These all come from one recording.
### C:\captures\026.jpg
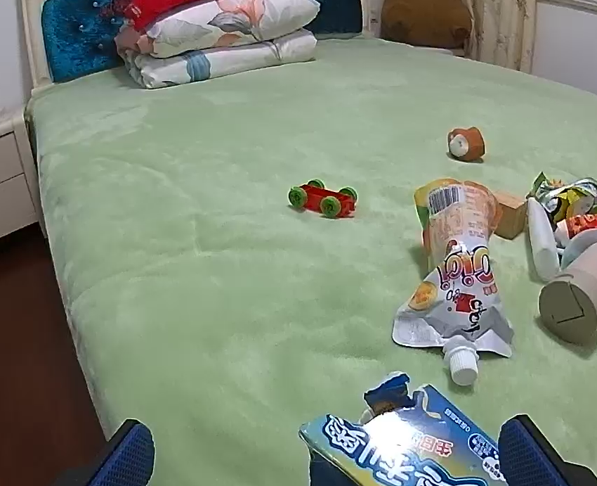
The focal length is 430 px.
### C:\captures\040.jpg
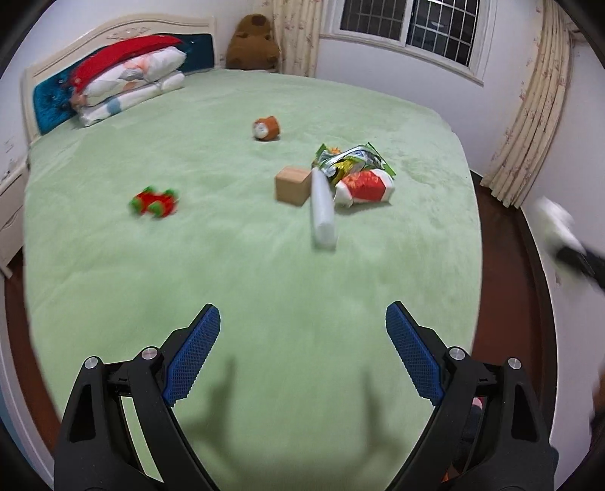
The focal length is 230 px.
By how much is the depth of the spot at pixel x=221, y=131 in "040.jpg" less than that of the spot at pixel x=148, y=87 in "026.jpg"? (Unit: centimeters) 84.6
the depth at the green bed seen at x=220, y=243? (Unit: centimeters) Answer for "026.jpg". 38.1
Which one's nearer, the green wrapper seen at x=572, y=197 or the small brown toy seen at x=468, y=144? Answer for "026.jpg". green wrapper
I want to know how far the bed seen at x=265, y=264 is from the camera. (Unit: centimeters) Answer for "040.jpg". 20.5
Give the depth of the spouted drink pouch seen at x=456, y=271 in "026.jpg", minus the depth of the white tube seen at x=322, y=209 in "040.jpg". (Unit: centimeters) 3.6
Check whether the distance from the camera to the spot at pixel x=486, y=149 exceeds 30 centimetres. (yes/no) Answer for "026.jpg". yes
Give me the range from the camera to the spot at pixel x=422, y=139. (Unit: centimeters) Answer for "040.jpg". 54.5
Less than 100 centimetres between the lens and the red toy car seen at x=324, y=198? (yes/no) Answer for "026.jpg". yes
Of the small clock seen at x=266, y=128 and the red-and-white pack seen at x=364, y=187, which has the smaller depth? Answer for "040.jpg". red-and-white pack
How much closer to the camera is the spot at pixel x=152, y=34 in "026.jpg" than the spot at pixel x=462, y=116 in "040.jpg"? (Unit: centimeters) 20.3
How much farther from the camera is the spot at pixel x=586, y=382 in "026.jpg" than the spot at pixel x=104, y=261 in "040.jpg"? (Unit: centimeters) 4.4
